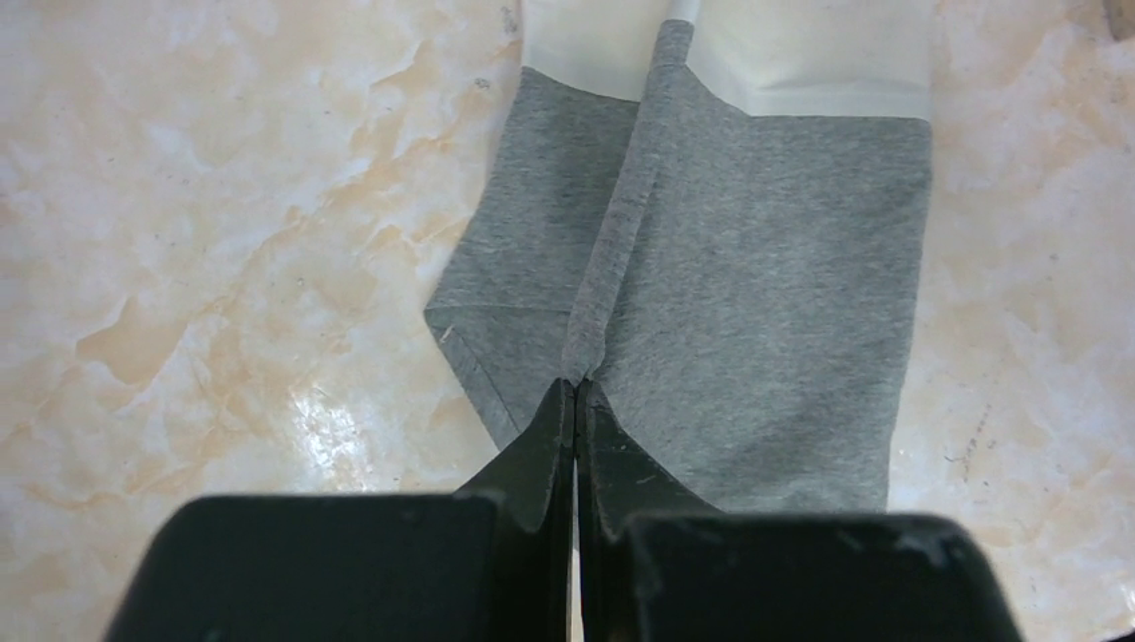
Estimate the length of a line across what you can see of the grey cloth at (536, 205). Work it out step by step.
True span ≈ 12.4 cm
Edge pixels: (472, 401), (575, 90)
Span in pixels = √((575 - 472)² + (401 - 90)²) = 328 px
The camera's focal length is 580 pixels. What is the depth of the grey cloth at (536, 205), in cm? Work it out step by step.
Distance from the camera = focal length · true span / span in pixels = 580 · 12.4 / 328 = 21.9 cm
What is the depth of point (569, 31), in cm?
21.8
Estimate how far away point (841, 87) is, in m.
0.22
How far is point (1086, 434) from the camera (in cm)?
23.0
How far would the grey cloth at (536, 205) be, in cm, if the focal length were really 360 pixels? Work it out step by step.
Distance from the camera = focal length · true span / span in pixels = 360 · 12.4 / 328 = 13.6 cm
